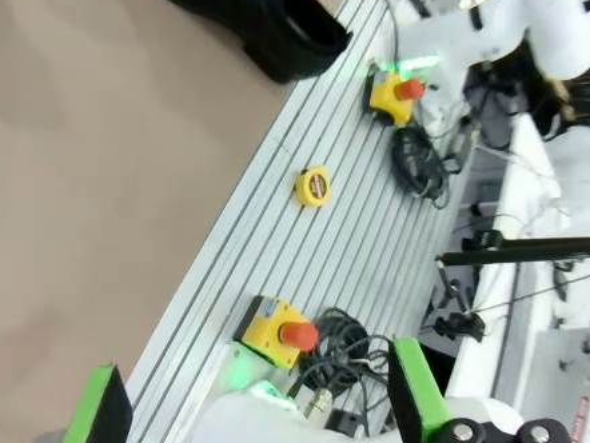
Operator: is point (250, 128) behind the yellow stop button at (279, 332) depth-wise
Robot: Nope.
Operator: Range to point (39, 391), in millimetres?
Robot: 342 millimetres.
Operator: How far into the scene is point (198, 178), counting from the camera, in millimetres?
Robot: 465 millimetres.
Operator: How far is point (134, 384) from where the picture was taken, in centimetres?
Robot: 54.7 centimetres.
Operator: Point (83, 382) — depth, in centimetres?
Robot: 37.0 centimetres.
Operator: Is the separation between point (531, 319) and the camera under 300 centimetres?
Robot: Yep.
